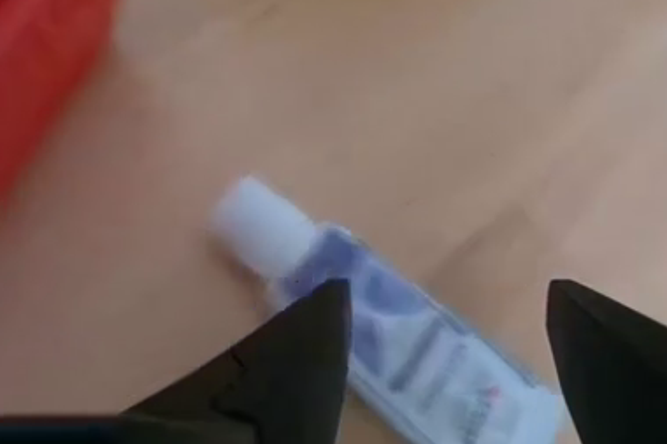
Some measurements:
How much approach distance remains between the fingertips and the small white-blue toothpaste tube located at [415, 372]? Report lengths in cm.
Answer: 0.7cm.
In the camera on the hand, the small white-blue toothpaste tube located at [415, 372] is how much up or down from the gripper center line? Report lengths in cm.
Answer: Down: 1.9cm.
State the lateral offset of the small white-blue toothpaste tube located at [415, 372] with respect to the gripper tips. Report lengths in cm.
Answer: Left: 0.7cm.
